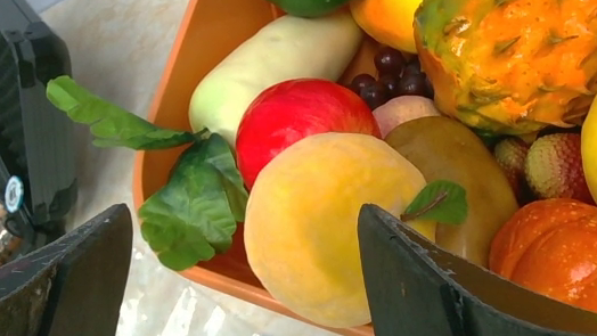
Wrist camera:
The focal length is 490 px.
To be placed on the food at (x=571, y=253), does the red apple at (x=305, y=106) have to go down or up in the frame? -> Down.
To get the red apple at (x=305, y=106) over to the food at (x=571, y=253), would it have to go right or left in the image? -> Right.
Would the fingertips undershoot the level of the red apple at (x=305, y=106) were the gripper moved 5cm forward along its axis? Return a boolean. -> True
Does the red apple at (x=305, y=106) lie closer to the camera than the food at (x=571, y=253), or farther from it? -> Farther.
